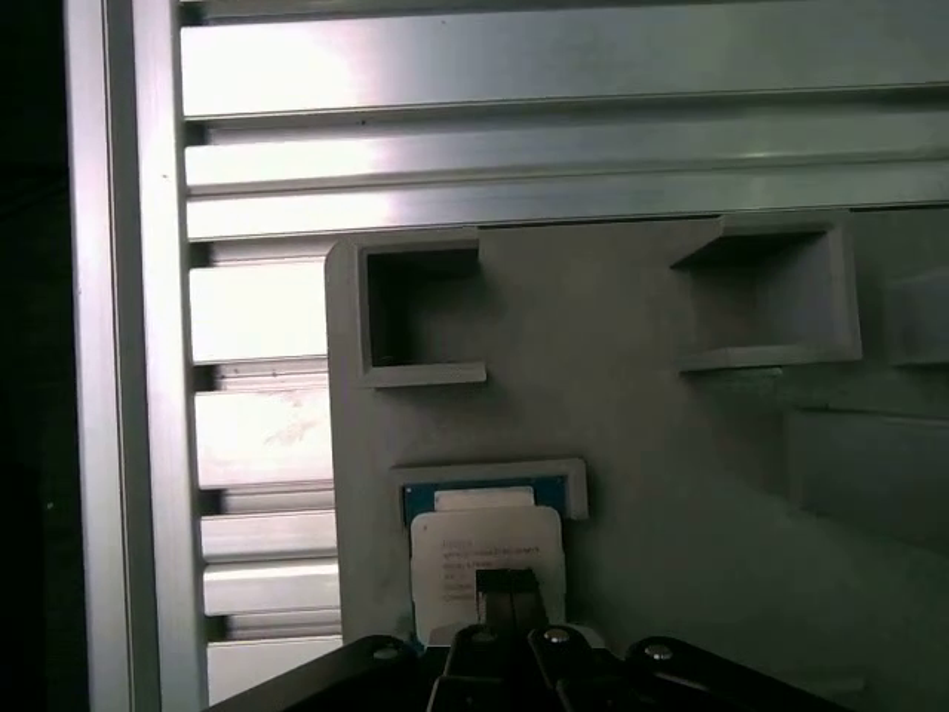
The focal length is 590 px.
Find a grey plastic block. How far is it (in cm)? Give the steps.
Location: (773, 285)
Opposite edges: (691, 294), (854, 284)
Span in pixels = sqrt((854 - 691)^2 + (294 - 284)^2) = 163 px
Actual span ≈ 4.7 cm
Depth = focal length * actual span / span in pixels = 590 * 4.7 / 163 = 17.0 cm
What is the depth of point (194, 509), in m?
0.188
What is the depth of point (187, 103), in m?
0.191
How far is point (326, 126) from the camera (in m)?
0.193
